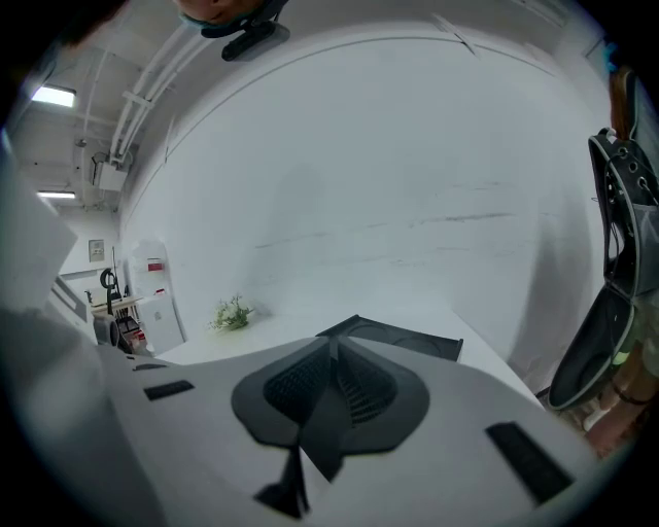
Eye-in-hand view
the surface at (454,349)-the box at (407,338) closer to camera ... The surface at (454,349)
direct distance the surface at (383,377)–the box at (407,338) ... 238 mm
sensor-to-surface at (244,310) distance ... 563 mm
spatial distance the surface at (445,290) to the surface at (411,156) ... 458 mm
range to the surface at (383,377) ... 61 mm
